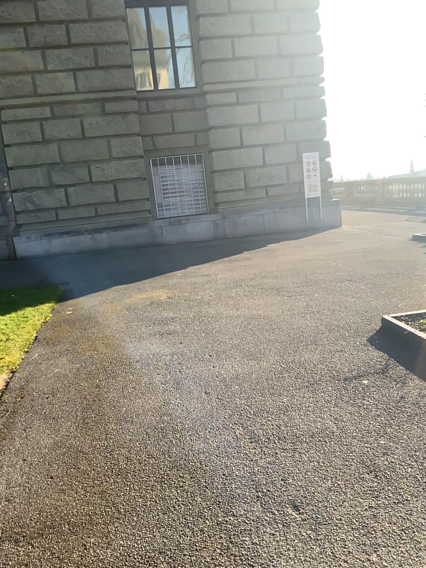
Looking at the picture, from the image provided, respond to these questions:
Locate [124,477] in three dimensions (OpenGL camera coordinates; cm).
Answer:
(-45, -101, -239)

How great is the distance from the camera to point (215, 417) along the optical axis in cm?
288

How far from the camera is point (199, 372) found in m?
3.53

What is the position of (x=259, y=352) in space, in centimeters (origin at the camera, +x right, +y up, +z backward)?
(38, -61, -380)

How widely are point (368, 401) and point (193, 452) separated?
1131 millimetres

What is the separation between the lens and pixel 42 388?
351 cm

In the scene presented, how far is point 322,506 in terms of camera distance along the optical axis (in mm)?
2066

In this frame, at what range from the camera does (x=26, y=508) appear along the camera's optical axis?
2.23 m

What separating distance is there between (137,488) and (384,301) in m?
3.39

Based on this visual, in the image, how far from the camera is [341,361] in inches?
138

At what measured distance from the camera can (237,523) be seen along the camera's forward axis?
2.02 metres

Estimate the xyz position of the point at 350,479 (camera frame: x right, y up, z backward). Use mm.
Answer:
(653, -950, -2221)

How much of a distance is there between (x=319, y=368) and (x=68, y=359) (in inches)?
82.8

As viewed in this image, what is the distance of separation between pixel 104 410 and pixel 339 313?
2.52m

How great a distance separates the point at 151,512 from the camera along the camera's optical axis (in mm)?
2125

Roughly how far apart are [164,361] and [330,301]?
205 cm

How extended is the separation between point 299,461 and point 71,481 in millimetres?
1165

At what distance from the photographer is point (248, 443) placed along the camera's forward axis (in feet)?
8.44
